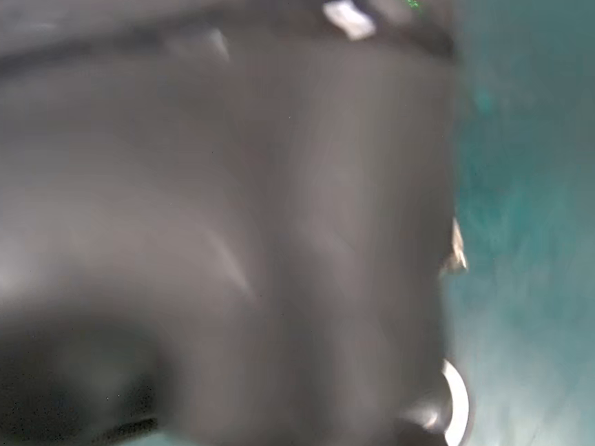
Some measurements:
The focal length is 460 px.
how far away is the surface at (x=586, y=268) from the camera in this shot
A: 25.0 cm
B: 11.0 cm
C: 7.3 cm
D: 16.6 cm
A
How far does the camera sit from the surface at (x=564, y=161)?
A: 113.7 cm
B: 237.8 cm
C: 26.0 cm
D: 54.4 cm
C
If you measured straight from the surface at (x=564, y=161) to the surface at (x=526, y=428) with a ruler, what would you get?
A: 14.7 cm
B: 25.4 cm
A
